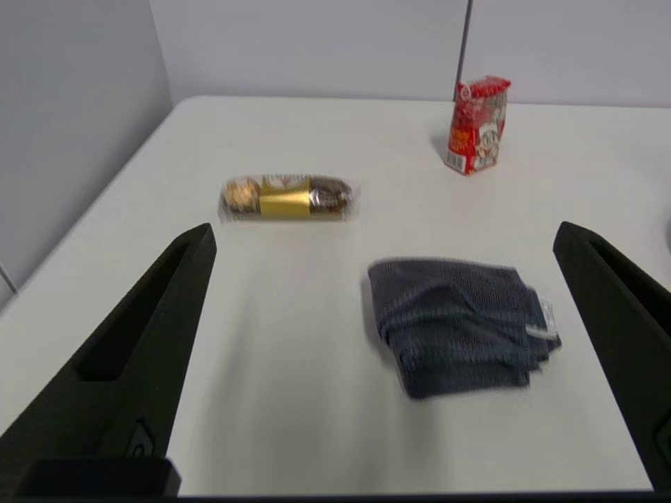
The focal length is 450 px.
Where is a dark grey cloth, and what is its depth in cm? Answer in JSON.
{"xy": [457, 308], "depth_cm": 26.6}
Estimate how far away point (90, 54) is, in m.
0.440
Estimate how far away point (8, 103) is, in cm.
33.7
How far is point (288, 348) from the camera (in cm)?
29.9
